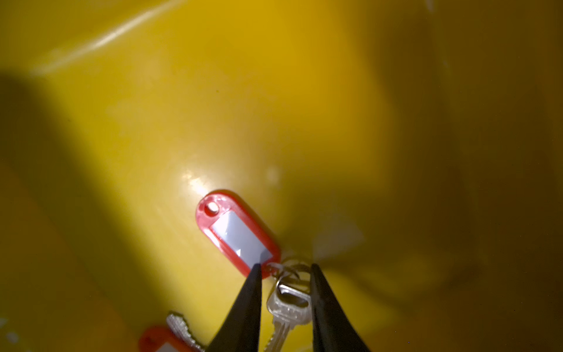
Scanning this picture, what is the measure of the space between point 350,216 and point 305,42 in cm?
7.9

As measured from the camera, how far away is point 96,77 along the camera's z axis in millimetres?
83

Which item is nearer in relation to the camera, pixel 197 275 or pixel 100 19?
pixel 100 19

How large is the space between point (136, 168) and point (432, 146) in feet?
0.465

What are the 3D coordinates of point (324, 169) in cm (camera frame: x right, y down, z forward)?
(2.2, 0.0, 9.6)

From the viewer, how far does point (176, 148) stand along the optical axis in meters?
0.090

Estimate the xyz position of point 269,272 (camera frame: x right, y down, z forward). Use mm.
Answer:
(-5, 48, 99)

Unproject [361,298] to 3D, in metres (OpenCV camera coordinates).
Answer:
(0.046, 0.067, 0.111)

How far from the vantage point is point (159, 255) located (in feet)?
0.325

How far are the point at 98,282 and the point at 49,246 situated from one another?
1.05 inches

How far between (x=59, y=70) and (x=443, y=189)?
0.603ft

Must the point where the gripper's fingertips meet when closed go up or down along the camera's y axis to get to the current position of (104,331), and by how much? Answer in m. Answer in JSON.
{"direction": "down", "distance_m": 0.024}

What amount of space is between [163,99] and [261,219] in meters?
0.068

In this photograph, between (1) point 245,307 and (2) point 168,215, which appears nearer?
(1) point 245,307

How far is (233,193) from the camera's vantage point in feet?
0.313

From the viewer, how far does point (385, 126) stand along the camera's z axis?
9.4cm

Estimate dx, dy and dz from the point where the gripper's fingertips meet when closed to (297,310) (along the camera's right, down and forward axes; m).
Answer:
(0.008, 0.014, 0.002)

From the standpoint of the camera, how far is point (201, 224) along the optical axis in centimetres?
9.5

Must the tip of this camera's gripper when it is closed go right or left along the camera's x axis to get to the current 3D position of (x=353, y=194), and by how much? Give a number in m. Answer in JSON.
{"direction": "right", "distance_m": 0.037}

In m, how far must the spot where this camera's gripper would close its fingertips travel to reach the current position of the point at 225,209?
0.042

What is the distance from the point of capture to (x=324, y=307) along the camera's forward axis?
2.82 inches

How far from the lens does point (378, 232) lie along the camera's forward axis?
10.4 centimetres

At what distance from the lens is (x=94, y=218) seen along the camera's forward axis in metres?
0.094
